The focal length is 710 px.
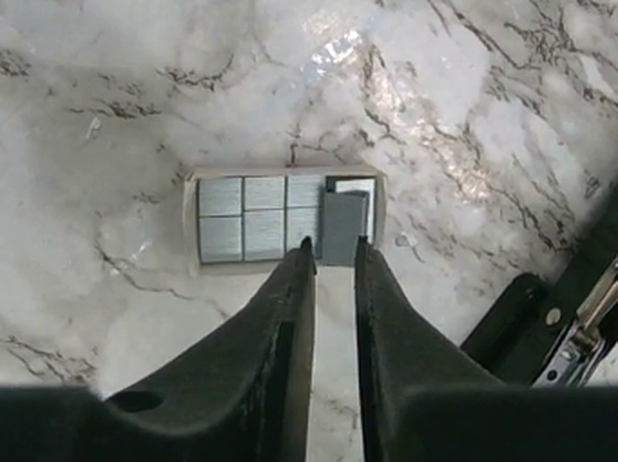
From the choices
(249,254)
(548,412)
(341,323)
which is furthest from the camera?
(341,323)

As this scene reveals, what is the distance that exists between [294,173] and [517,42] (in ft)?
0.266

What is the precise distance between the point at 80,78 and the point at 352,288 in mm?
105

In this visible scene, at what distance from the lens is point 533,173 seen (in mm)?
233

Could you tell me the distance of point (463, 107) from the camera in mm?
220

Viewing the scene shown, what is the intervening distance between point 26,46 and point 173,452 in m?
0.168

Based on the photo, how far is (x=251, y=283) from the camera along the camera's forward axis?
0.229 meters

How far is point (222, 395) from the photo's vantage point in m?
0.079

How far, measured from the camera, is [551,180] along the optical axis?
9.26 inches

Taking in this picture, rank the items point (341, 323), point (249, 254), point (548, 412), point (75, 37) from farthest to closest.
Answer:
point (341, 323) → point (249, 254) → point (75, 37) → point (548, 412)

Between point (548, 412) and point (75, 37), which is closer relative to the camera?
point (548, 412)

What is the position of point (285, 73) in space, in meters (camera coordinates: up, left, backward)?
(0.046, 0.007, -0.207)

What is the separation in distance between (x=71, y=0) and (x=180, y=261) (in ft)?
0.266

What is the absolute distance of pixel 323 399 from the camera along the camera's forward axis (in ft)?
0.815

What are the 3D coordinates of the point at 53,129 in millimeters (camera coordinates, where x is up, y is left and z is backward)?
(28, 71, -201)

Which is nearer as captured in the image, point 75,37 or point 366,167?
point 75,37

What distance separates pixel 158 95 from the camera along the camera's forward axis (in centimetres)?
20.3

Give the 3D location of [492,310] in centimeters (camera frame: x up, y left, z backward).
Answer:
(-2.8, -6.4, -24.7)

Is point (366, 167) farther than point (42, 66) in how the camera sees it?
Yes

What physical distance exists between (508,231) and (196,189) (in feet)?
0.344

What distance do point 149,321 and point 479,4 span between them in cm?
14.1

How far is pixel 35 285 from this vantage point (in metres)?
0.216

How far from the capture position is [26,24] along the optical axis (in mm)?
190
